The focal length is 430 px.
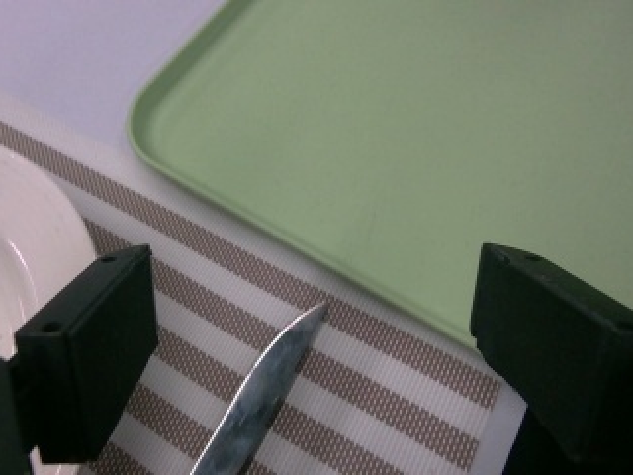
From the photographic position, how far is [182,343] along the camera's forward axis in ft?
0.579

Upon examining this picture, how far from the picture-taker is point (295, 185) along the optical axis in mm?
205

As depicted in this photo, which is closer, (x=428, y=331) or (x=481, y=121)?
(x=428, y=331)

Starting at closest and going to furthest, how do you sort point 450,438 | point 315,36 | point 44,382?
point 44,382
point 450,438
point 315,36

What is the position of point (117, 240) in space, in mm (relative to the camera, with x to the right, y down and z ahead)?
(-96, 1, 199)

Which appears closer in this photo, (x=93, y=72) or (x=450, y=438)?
(x=450, y=438)

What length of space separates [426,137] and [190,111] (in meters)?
0.123

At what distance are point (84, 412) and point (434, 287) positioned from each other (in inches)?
5.84

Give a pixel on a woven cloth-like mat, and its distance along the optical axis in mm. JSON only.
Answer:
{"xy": [357, 396], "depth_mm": 168}

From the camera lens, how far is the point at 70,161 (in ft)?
0.721

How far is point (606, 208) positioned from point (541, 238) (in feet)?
0.107

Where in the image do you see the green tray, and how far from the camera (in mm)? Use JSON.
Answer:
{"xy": [457, 149], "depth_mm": 210}

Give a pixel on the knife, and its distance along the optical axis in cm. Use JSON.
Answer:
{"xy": [264, 388], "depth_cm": 16.5}

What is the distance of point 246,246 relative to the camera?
0.637 ft

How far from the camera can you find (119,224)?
202 millimetres

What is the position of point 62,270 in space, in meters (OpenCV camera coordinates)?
(-0.102, 0.013, 0.164)

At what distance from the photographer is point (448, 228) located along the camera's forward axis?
194mm

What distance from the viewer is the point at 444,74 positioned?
0.758 feet

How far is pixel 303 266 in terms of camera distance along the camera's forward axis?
19.0cm

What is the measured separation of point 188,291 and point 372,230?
0.086 metres
